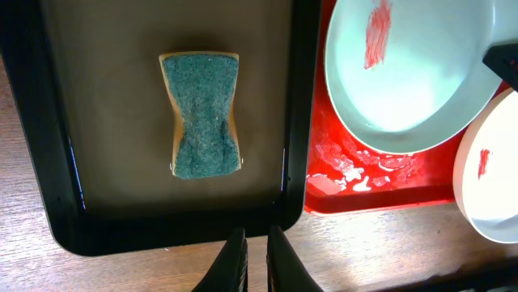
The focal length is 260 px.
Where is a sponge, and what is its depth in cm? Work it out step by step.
Location: (201, 113)
Edge pixels: (198, 52), (208, 177)
Apparent size = √((208 − 198)² + (177 − 52)²) = 125 px
Actual size ≈ 9.0 cm
Depth = focal length × actual size / apparent size = 260 × 9.0 / 125 = 18.7 cm
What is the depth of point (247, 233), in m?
0.22
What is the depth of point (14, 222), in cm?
21.3
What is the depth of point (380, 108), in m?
0.25
